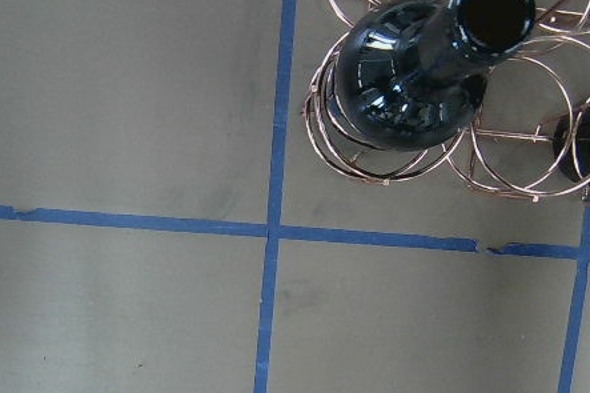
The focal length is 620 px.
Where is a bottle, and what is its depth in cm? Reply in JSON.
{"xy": [413, 64], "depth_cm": 25.0}
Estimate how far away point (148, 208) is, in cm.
45.2
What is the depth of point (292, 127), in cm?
44.6
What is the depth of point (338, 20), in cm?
43.6
